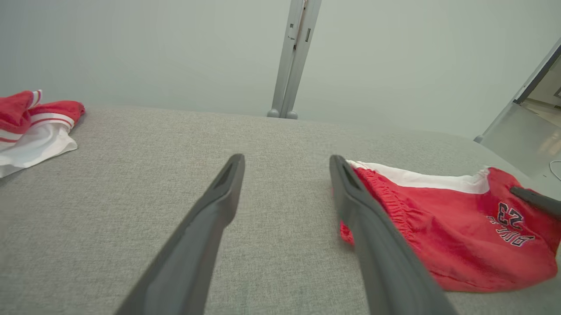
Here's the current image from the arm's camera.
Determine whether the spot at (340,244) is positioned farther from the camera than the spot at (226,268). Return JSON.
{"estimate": true}

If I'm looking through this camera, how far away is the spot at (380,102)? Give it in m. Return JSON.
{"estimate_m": 0.778}

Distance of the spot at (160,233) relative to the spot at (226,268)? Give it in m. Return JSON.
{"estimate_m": 0.069}

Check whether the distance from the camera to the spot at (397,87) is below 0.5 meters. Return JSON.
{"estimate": false}

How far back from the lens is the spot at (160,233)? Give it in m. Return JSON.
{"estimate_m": 0.192}

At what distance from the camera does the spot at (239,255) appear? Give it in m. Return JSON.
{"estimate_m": 0.191}

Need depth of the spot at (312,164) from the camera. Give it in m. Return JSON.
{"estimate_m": 0.311}

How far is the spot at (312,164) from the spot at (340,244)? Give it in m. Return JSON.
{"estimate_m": 0.121}

